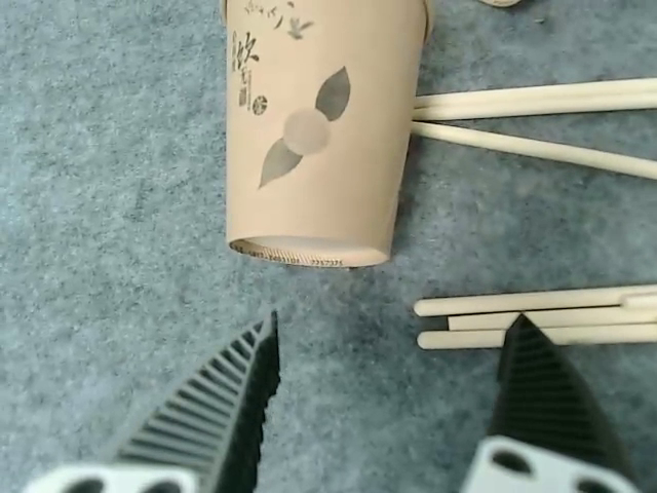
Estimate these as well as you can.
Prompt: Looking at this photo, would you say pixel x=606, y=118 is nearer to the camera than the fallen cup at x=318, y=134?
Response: nope

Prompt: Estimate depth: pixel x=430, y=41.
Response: 172 mm

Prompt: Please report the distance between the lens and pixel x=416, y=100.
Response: 161 mm

